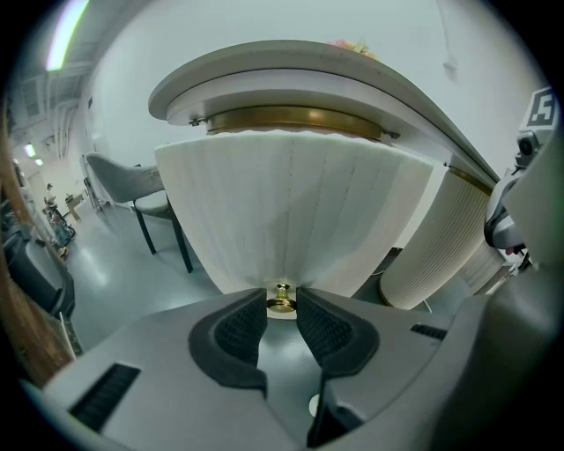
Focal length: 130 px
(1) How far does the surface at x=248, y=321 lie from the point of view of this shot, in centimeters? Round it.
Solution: 7 cm
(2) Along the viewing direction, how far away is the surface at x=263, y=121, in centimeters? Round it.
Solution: 13 cm
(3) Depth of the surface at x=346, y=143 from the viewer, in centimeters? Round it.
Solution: 5 cm
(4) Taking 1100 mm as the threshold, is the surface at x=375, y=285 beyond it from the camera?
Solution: no
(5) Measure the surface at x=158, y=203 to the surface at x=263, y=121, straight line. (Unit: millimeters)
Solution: 733 mm
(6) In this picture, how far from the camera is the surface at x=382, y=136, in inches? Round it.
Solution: 7 in
